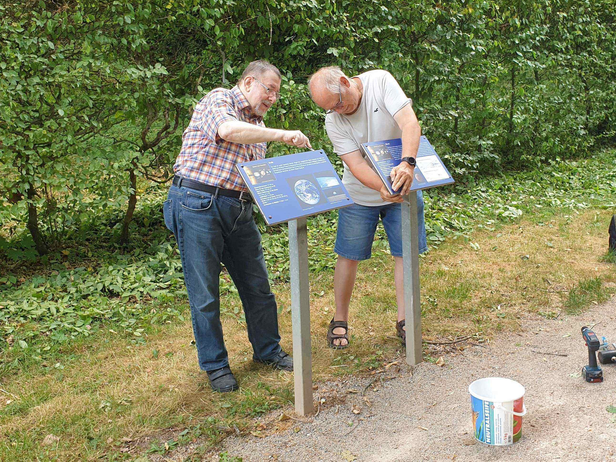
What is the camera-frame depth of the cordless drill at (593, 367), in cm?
350.0
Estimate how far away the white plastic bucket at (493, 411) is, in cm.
294.1
